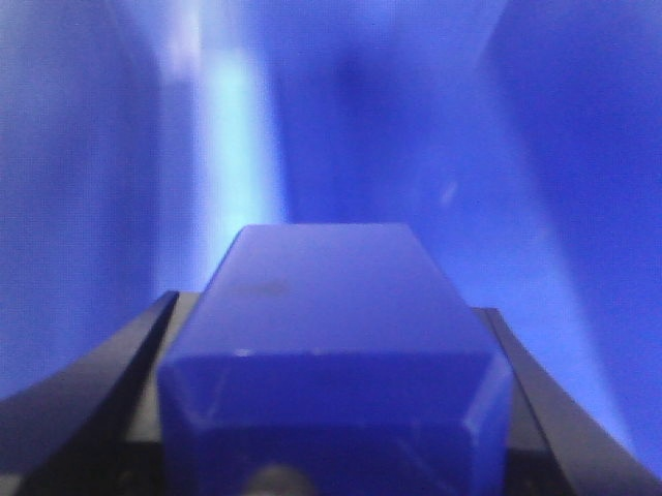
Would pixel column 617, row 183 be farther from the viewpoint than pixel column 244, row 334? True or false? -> True
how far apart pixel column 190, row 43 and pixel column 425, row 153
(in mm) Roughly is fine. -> 201
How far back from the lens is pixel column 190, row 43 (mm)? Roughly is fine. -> 398
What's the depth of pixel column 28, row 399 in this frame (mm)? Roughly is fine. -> 72
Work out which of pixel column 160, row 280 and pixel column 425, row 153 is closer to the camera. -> pixel column 160, row 280
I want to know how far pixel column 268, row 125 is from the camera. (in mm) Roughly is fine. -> 396
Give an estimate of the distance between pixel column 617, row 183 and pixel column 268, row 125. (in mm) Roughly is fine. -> 240
